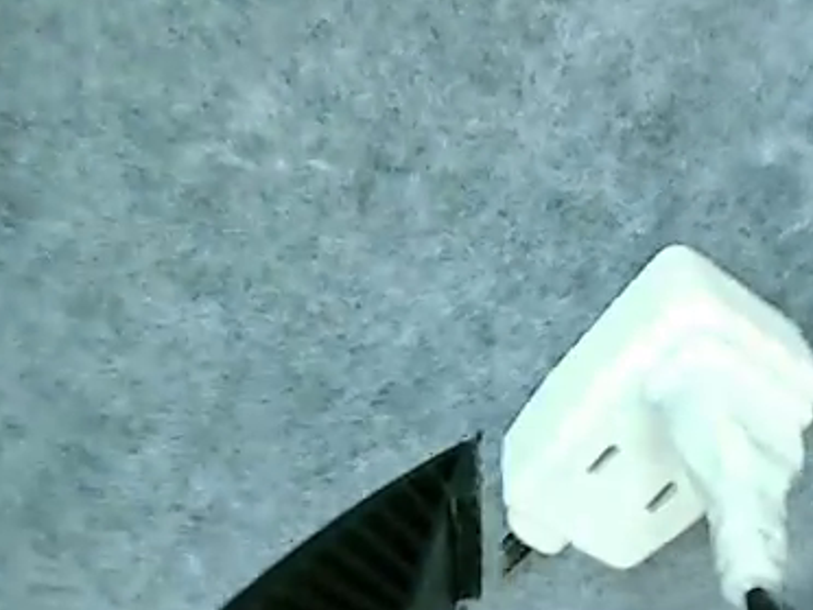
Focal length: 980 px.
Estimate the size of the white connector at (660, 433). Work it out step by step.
Physical size ≈ 5.4 cm
Edge pixels: (626, 567), (705, 258)
Size in the image = √((705 − 626)² + (567 − 258)²) = 319 px
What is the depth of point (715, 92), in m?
0.144
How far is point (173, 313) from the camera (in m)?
0.161
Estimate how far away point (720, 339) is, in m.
0.142
